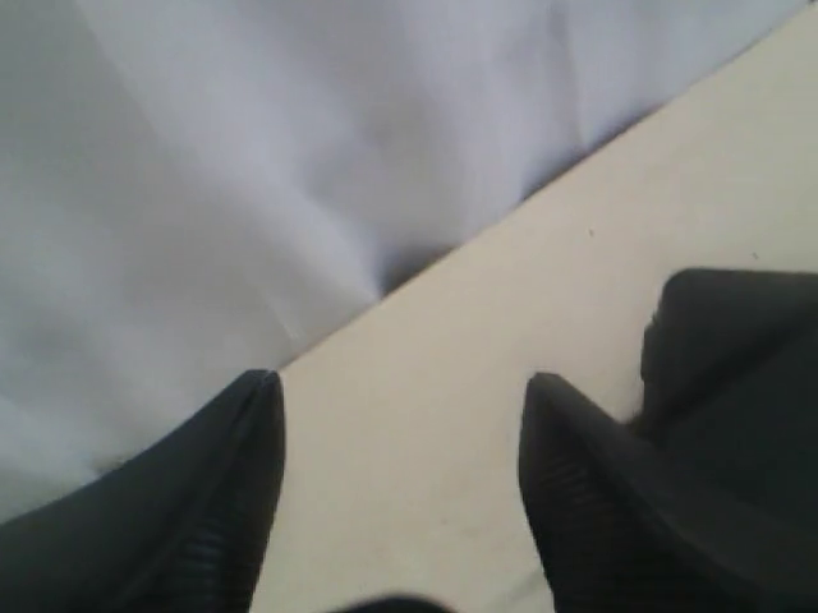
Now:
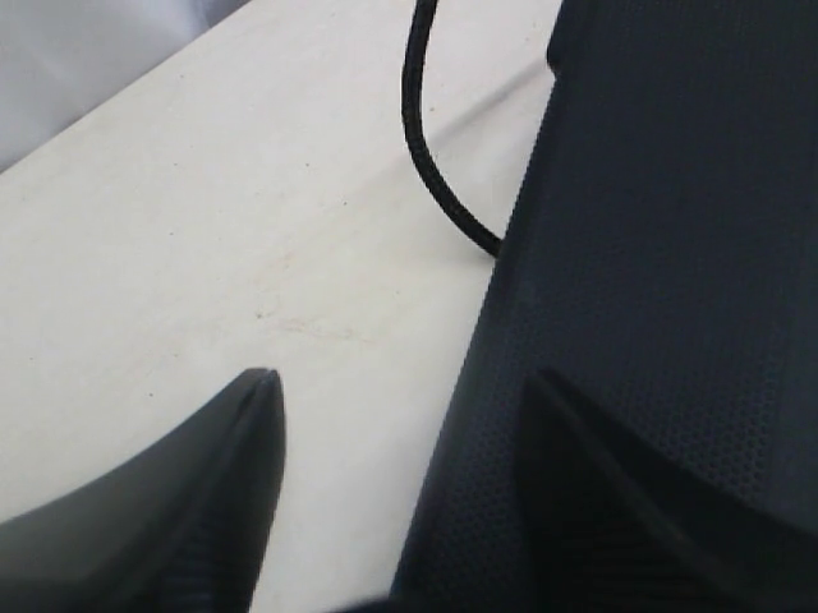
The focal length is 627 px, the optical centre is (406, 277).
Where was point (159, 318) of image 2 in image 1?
[379, 540]
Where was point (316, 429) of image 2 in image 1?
out of view
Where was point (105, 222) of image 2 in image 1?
[333, 460]
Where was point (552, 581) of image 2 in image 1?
on the gripper
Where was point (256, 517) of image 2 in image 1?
on the gripper
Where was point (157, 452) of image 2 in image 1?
on the gripper
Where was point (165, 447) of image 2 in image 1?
on the gripper
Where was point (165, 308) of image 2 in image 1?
[384, 532]
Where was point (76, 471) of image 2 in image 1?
out of view
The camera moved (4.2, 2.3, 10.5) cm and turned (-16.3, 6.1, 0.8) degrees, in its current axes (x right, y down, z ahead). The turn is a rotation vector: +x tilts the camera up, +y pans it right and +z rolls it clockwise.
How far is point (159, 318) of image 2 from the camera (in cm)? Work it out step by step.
In image 1: (379, 540)
Lens distortion: small
Corrected for the turn = (379, 540) rotated by (16.3, -6.1, -0.8) degrees = (318, 350)
Disparity in x = 318 − 159 = 159 px
Pixels from centre = 318 − 406 = -88 px
Depth = (focal length × move right − pixels from centre × move ahead) ÷ disparity = (627 × 4.2 − (-88) × 10.5) ÷ 159 = (2633.4 − (-924)) ÷ 159 = 3557.4 ÷ 159 = 22.4 cm
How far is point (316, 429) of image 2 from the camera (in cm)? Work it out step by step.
In image 1: out of view, so can't triangulate
Depth by eye ≈ 19.4 cm
